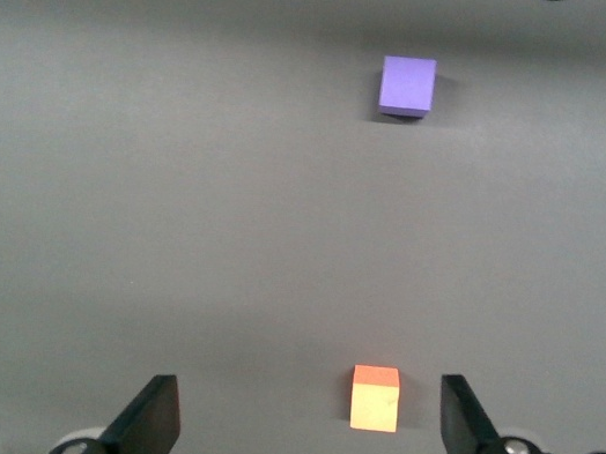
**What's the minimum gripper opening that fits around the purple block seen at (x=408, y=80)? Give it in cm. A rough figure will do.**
6 centimeters

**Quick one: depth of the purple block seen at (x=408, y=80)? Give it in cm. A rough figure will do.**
54 centimeters

